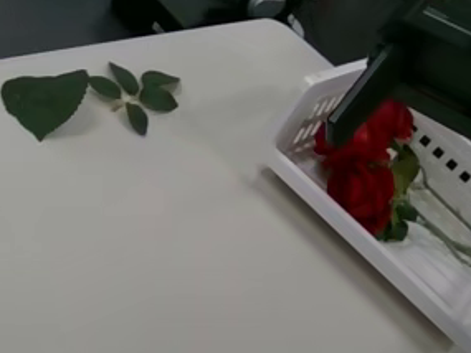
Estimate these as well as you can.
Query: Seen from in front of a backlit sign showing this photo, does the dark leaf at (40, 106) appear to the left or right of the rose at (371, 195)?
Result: left
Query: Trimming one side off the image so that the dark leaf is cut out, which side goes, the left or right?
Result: left
